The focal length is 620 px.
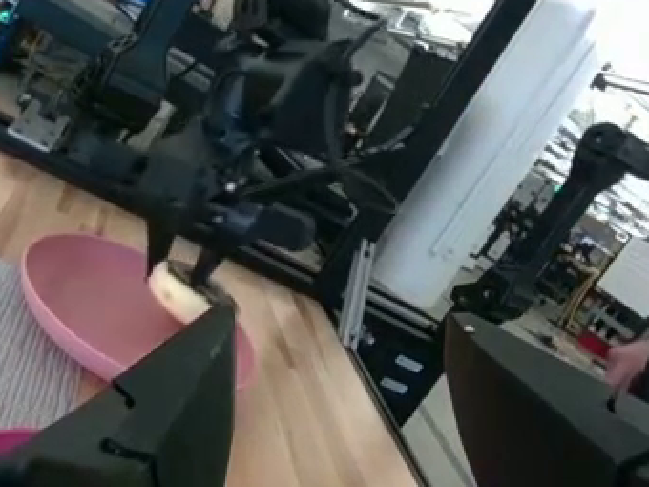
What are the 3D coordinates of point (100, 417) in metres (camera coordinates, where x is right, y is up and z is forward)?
(-0.024, -0.019, 0.066)

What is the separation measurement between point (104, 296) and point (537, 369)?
0.42 m

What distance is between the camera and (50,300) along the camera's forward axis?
409 mm

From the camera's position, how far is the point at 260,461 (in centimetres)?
39.7

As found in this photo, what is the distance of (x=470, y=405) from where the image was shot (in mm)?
95

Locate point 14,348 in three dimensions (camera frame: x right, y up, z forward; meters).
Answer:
(-0.179, -0.061, 0.348)

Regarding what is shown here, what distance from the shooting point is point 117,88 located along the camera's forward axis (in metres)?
0.65

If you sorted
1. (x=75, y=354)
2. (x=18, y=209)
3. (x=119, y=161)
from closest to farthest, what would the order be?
(x=75, y=354)
(x=18, y=209)
(x=119, y=161)

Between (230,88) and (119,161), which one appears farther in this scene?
(119,161)

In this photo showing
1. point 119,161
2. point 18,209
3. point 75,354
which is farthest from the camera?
point 119,161

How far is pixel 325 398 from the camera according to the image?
0.54 metres

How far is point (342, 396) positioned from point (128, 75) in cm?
39.9

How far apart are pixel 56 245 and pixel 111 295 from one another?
56mm

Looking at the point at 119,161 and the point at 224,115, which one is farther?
the point at 119,161

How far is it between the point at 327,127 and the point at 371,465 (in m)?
0.26

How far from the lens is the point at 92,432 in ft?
0.20

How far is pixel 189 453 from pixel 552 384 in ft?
0.15

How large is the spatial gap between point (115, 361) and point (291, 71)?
0.713 feet

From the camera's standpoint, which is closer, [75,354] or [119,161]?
[75,354]

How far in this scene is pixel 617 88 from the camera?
4.31 m

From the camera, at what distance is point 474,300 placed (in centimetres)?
93.7

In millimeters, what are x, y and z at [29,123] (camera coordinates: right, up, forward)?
(-321, 131, 652)

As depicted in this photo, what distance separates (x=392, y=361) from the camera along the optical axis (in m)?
0.83
